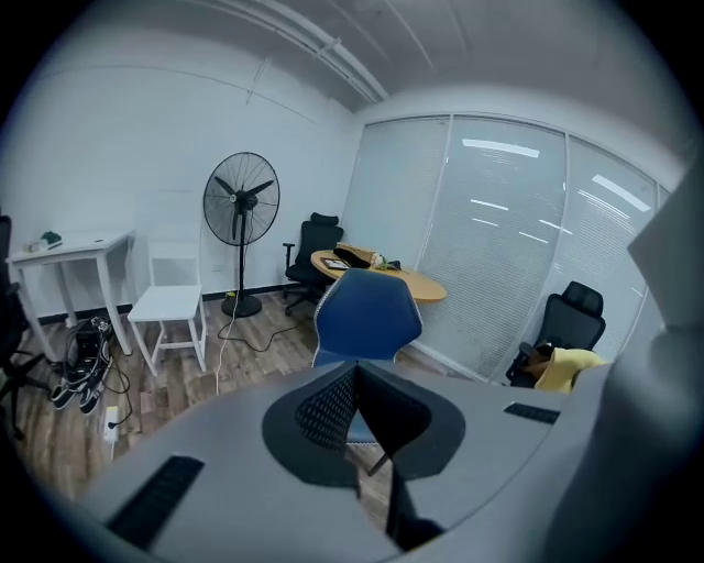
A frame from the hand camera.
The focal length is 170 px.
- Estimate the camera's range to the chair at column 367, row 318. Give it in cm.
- Around 68 centimeters.
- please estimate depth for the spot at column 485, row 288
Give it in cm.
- Around 115 centimeters.
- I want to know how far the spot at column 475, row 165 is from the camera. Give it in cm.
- Around 106 centimeters.
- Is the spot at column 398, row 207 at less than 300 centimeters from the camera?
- Yep.
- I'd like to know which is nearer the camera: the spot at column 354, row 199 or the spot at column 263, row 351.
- The spot at column 263, row 351.
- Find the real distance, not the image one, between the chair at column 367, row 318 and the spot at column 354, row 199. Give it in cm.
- Around 170 centimeters.
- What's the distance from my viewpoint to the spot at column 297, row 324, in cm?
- Around 150 centimeters.
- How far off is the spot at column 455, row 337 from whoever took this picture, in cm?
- Around 133 centimeters.
